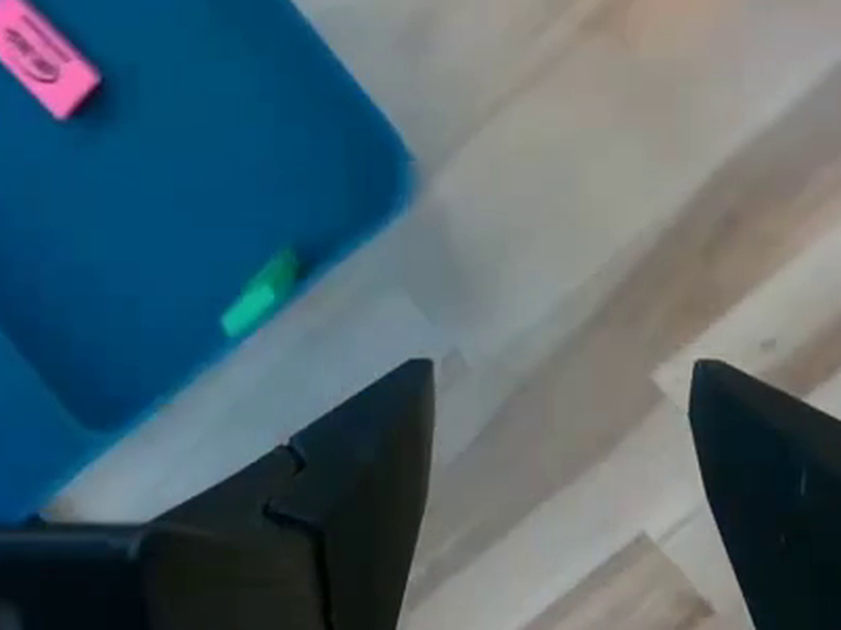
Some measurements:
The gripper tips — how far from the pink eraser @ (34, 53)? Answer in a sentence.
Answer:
The pink eraser @ (34, 53) sits 24.4 cm from the gripper's fingertips.
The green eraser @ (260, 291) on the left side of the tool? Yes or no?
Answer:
yes
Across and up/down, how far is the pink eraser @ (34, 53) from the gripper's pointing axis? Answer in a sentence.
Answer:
To center the pink eraser @ (34, 53) on the tool axis, the gripper moves 18.1 cm to the left and 4.9 cm up.
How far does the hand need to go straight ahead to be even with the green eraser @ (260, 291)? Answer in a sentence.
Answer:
The fingertips would come level with the green eraser @ (260, 291) after a forward move of 10.1 cm.
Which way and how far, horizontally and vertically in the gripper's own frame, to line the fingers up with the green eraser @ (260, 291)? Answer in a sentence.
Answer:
The alignment correction needed for the green eraser @ (260, 291) in the gripper's own frame is 9.0 cm to the left and 2.2 cm down.
